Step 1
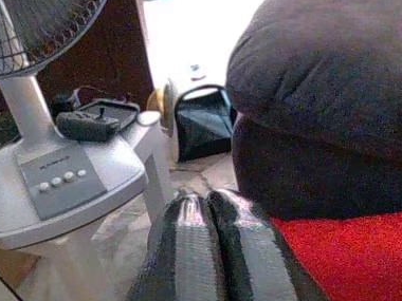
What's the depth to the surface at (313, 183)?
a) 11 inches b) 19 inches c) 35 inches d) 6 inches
b
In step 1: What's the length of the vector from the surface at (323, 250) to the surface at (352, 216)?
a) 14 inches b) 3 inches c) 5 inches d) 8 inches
c
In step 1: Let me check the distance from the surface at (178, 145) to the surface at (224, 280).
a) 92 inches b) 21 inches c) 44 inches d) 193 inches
c
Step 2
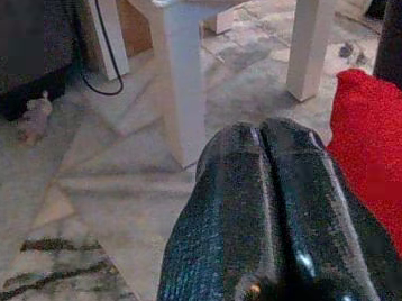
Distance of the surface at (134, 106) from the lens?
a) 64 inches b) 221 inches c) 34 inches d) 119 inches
c
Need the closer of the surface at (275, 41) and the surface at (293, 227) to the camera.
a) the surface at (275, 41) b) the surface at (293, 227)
b
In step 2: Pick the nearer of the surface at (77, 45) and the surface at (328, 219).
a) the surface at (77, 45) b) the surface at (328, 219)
b
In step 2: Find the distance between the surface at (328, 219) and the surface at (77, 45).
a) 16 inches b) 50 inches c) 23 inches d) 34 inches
d
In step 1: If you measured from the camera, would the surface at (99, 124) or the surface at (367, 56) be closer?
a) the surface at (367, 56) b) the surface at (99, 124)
a
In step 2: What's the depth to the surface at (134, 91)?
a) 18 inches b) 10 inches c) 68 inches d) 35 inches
d
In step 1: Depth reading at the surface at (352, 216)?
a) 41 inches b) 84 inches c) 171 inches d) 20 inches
d
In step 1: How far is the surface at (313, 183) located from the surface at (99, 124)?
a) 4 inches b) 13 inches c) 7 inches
b
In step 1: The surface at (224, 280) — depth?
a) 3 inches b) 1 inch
a
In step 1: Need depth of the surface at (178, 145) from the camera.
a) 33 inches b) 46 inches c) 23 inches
b
